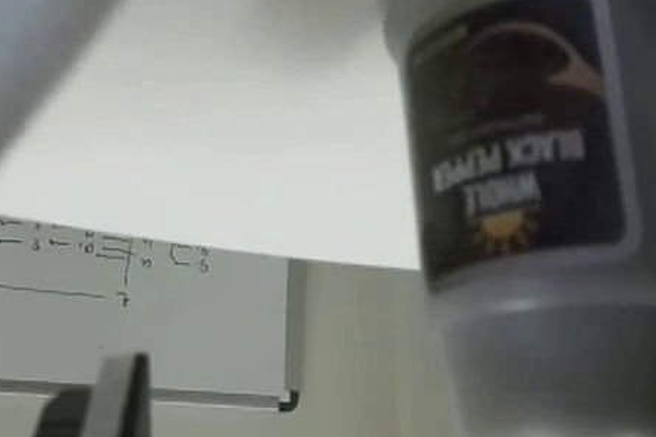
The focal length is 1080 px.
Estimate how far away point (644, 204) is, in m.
0.139
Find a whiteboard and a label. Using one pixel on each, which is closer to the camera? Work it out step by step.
Whiteboard: pixel (37, 298), depth ~ 139.4 cm
Label: pixel (512, 103), depth ~ 14.5 cm
Compare the depths: 14.5 < 139.4
Closer: label
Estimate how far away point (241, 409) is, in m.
1.443
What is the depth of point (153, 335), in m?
1.423
